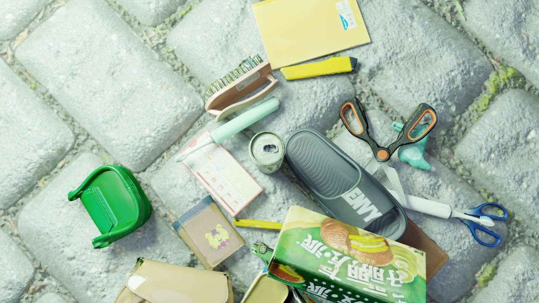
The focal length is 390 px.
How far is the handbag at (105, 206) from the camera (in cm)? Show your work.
Edges: (94, 169), (129, 234)
Actual span across the view ≈ 13.2 cm
Apparent span = √((129 - 94)² + (234 - 169)²) = 74 px
Depth = focal length · actual span / apparent span = 390 · 13.2 / 74 = 69.6 cm
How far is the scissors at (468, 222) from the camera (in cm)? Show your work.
Edges: (425, 198), (505, 209)
Actual span across the view ≈ 15.3 cm
Apparent span = √((505 - 425)² + (209 - 198)²) = 81 px
Depth = focal length · actual span / apparent span = 390 · 15.3 / 81 = 73.7 cm
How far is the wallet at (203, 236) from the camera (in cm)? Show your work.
Edges: (189, 208), (227, 257)
Actual span across the view ≈ 11.3 cm
Apparent span = √((227 - 189)² + (257 - 208)²) = 62 px
Depth = focal length · actual span / apparent span = 390 · 11.3 / 62 = 71.1 cm
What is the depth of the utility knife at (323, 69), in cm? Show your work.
Edges: (281, 73), (356, 62)
Actual span across the view ≈ 14.8 cm
Apparent span = √((356 - 281)² + (73 - 62)²) = 76 px
Depth = focal length · actual span / apparent span = 390 · 14.8 / 76 = 75.9 cm
